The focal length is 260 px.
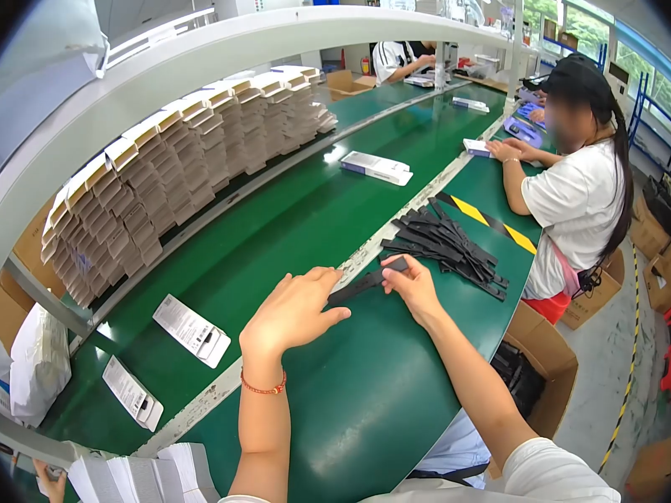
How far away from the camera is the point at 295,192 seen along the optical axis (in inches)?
30.29

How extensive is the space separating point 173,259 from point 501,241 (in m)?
0.828

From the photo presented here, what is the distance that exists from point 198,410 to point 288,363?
0.194m

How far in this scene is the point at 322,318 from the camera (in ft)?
0.864

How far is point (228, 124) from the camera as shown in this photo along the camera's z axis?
24.94 inches

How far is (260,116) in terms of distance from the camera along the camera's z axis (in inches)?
27.80

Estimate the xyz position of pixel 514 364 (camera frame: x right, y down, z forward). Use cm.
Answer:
(73.1, 46.0, 79.3)

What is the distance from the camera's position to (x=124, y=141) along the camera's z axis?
0.472 meters

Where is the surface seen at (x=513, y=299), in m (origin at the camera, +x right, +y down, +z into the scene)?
(0.355, 0.094, 0.419)

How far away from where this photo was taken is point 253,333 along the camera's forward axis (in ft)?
0.751

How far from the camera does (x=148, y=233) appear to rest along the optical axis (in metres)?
0.585

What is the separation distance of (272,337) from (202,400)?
0.938 ft

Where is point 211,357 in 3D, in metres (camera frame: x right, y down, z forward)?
(-0.234, 0.197, 0.414)

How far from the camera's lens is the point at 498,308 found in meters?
0.416

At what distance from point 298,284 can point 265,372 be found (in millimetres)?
101

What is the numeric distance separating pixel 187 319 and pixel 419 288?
43.5 centimetres

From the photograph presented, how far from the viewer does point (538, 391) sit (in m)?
0.678
